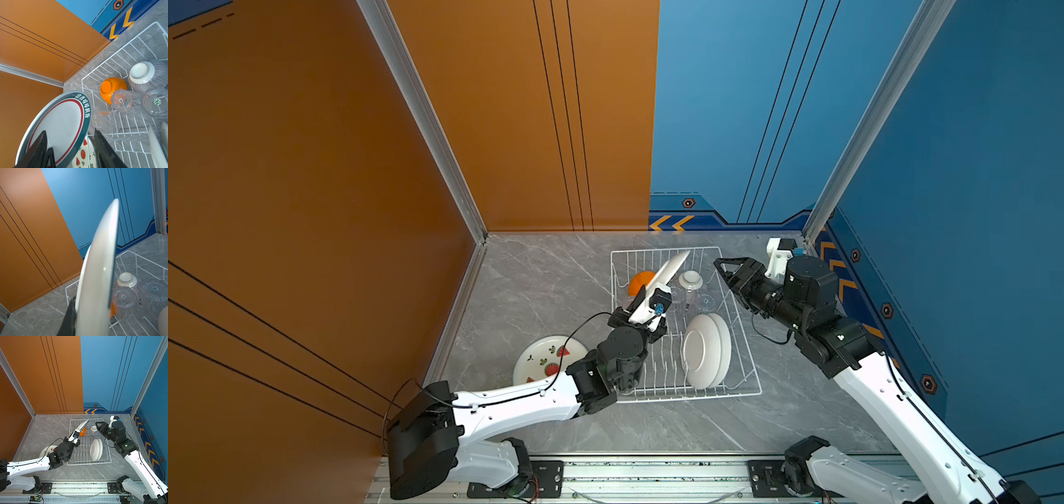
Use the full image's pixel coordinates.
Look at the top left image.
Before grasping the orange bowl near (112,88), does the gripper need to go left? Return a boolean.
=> false
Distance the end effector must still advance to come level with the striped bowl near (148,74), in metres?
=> roughly 0.190 metres
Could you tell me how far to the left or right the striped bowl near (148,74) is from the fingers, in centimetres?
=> 23.2 centimetres right
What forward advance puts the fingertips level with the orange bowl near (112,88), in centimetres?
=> roughly 25.2 centimetres
